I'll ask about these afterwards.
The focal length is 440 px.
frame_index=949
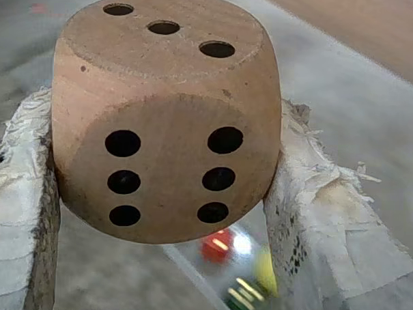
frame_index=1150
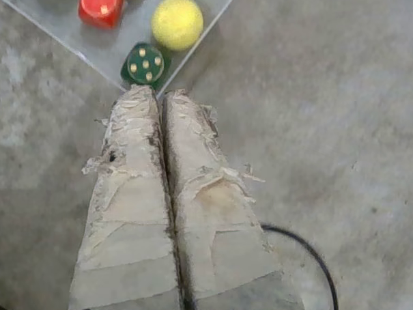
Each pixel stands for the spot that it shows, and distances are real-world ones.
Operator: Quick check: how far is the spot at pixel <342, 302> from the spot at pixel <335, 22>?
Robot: 36.6 centimeters.
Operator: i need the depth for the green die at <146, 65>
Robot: 52.6 centimeters.
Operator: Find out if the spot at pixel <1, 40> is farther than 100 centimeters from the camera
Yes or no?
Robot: No.
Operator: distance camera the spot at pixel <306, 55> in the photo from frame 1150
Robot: 60.9 centimeters.
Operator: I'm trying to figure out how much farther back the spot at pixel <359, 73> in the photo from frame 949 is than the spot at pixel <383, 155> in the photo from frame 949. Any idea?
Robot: 14.6 centimeters.
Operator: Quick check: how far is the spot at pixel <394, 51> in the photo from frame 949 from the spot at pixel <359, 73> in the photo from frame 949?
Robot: 13.3 centimeters.
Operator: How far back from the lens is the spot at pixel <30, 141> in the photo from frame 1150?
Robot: 55.7 centimeters.
